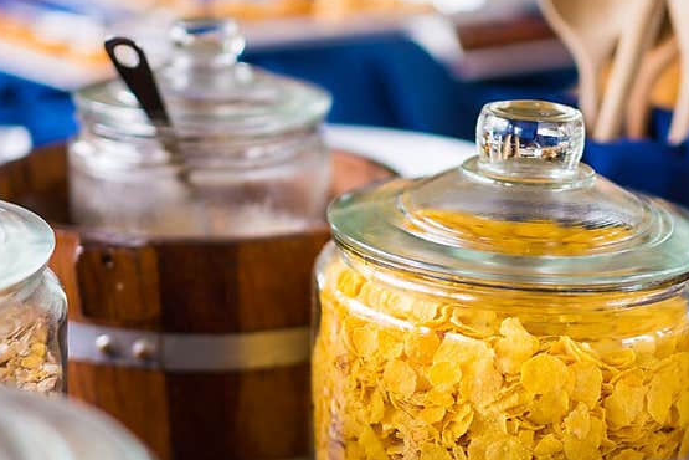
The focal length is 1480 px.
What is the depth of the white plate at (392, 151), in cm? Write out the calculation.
Opposite edges: (327, 135), (475, 150)
Real size ≈ 11.2 cm
Size in pixels = sqrt((475 - 327)^2 + (150 - 135)^2) = 149 px
Distance from the camera = focal length * real size / size in pixels = 1480 * 11.2 / 149 = 111.2 cm
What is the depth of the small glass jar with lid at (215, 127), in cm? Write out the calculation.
Opposite edges: (68, 148), (329, 150)
Real size ≈ 15.4 cm
Size in pixels = sqrt((329 - 68)^2 + (150 - 148)^2) = 261 px
Distance from the camera = focal length * real size / size in pixels = 1480 * 15.4 / 261 = 87.3 cm
